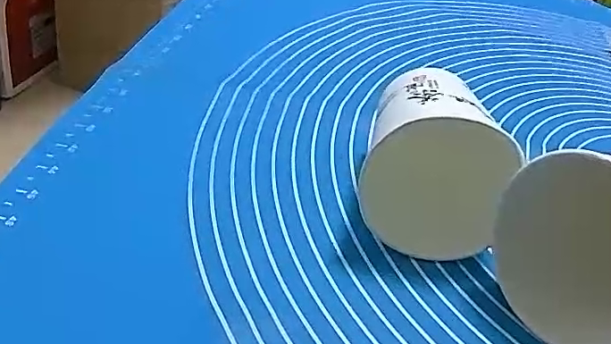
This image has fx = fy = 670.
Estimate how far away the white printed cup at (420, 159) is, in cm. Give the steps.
Physical size ~ 5.6 cm
Opposite edges: (370, 138), (500, 194)
Apparent size = sqrt((500 - 370)**2 + (194 - 138)**2) = 142 px
Distance = focal length * physical size / apparent size = 670 * 5.6 / 142 = 26.4 cm
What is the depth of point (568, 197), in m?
0.230
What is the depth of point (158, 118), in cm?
33.0
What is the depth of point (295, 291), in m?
0.256
